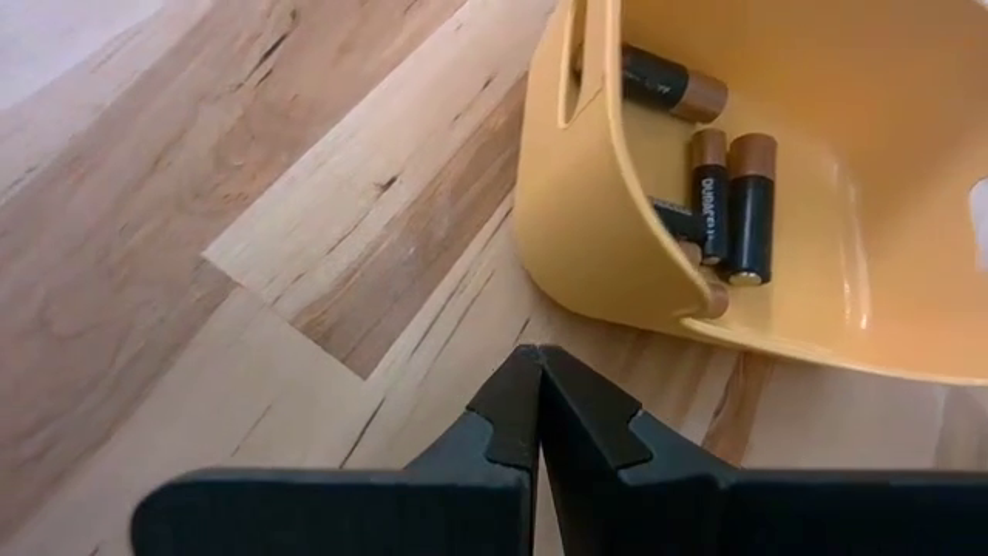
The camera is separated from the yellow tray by 159 millimetres.
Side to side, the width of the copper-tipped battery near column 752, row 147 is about 13 millimetres.
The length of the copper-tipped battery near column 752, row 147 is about 49 millimetres.
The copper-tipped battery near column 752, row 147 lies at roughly 155 millimetres from the camera.
